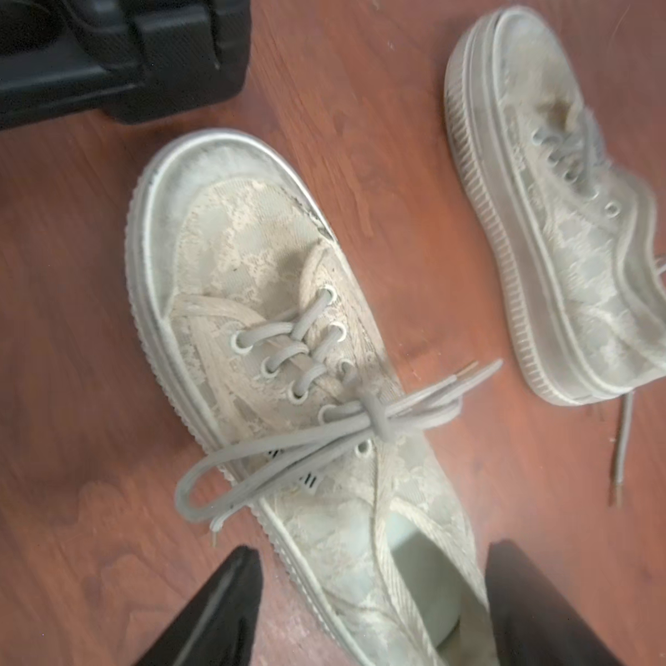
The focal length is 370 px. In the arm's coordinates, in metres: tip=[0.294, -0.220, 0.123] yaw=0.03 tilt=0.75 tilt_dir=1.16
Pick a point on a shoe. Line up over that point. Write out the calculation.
Shoe: at (258, 331)
Spot straight below the gripper: (328, 512)
Offset right in the image ≈ -0.029 m
Offset up in the image ≈ 0.065 m
Image right, in the arm's axes = (cos(yaw), sin(yaw)) = (cos(0.03), sin(0.03)) = (1.000, 0.030)
Image up, in the arm's axes = (-sin(yaw), cos(yaw)) = (-0.030, 1.000)
Move = offset right * image right + offset up * image up = -0.029 * (1.000, 0.030) + 0.065 * (-0.030, 1.000) = (-0.031, 0.064) m
New position = tip + move = (0.294, -0.220) + (-0.031, 0.064) = (0.263, -0.156) m
Length of the move = sqrt((-0.031)^2 + 0.064^2) = 0.071 m
Lined up to begin with (within 0.02 m)? 0.071 >= 0.02, so no
